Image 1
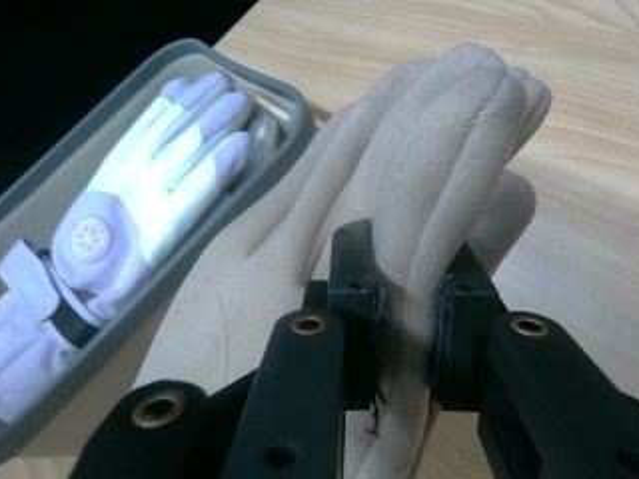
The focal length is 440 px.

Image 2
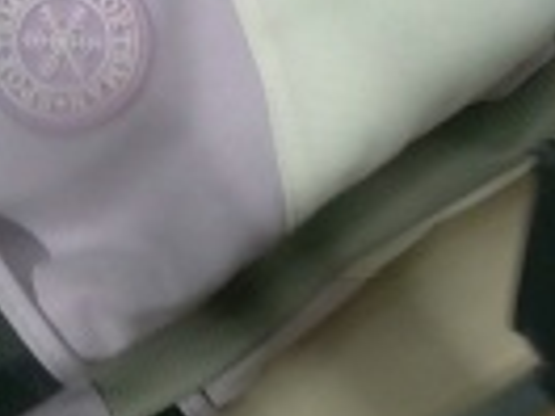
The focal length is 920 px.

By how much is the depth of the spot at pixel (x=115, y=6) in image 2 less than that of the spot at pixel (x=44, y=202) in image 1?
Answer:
0.199 meters
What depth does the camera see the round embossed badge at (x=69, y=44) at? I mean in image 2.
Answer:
0.155 meters
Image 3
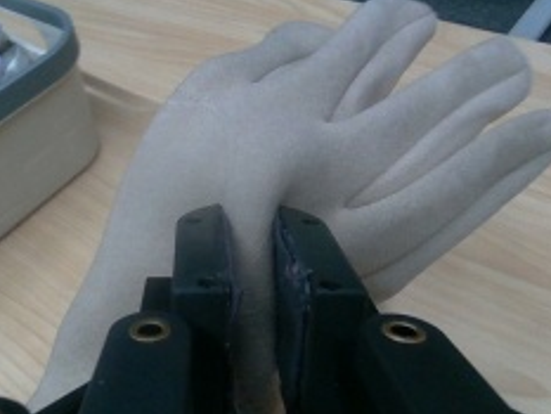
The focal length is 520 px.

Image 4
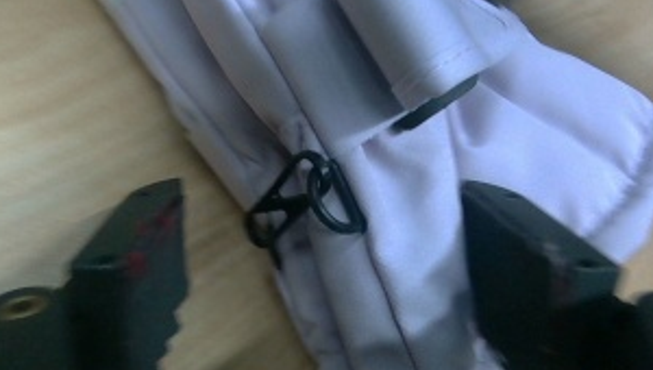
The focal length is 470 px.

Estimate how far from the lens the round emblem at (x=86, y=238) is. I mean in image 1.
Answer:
0.289 meters
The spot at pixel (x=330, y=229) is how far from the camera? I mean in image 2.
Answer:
0.186 meters
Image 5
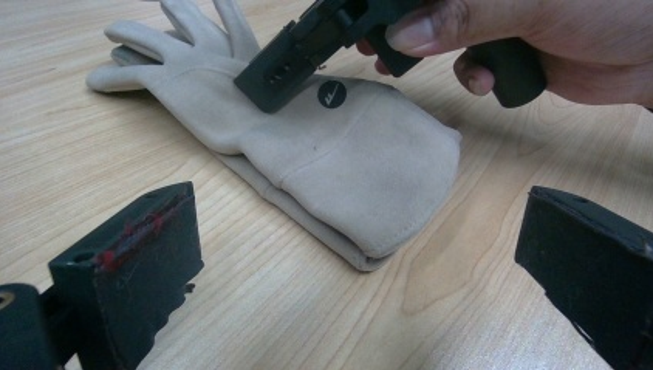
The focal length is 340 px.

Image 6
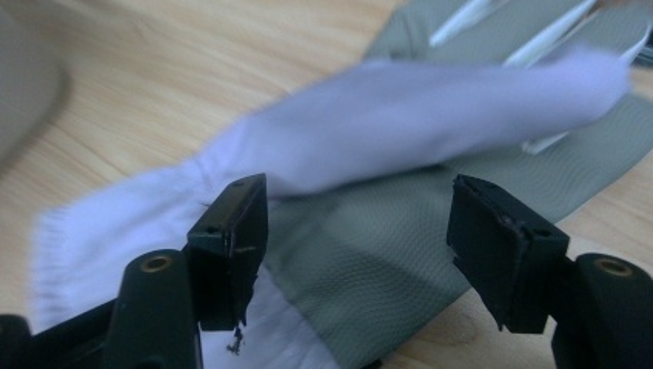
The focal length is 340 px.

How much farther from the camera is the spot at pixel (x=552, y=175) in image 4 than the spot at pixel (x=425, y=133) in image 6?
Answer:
0.044 meters
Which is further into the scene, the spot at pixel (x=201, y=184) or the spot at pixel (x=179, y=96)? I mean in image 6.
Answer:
the spot at pixel (x=179, y=96)
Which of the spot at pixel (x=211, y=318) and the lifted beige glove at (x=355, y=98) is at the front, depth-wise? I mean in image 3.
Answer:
the spot at pixel (x=211, y=318)
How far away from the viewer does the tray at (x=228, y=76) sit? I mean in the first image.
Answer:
0.321 meters
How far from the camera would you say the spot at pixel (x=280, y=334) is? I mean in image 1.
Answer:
0.071 meters
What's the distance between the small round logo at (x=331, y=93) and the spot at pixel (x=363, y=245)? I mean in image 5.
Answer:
0.079 meters
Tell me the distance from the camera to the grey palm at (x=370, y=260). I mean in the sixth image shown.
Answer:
0.106 meters
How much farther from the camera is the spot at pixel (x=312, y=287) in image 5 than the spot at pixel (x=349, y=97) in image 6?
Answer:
0.036 meters
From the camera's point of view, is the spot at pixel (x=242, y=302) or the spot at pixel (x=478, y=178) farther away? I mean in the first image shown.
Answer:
the spot at pixel (x=242, y=302)
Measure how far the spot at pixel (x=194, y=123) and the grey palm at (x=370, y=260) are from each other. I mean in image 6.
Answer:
0.112 meters
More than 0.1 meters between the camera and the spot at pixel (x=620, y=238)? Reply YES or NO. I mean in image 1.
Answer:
YES
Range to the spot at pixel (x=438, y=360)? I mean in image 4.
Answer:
0.087 meters
